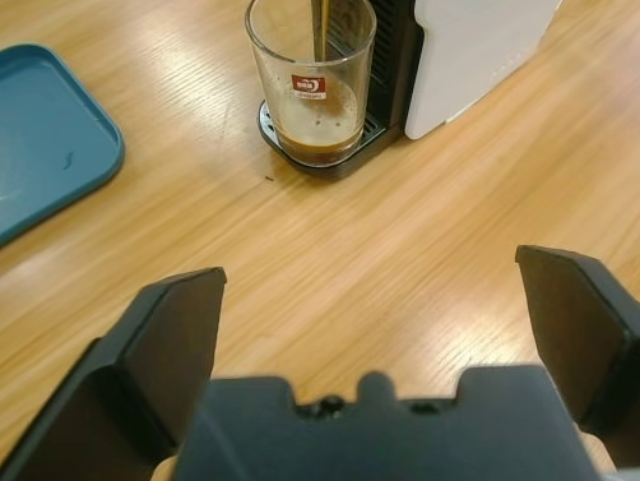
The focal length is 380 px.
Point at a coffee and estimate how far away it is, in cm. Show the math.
Location: (316, 133)
Edges: (281, 142), (357, 106)
Span in pixels = √((357 − 281)² + (142 − 106)²) = 84 px
Actual span ≈ 5.9 cm
Distance = focal length × actual span / span in pixels = 380 × 5.9 / 84 = 26.7 cm
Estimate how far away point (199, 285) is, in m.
0.104
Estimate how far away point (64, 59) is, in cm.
32.3
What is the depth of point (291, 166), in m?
0.305
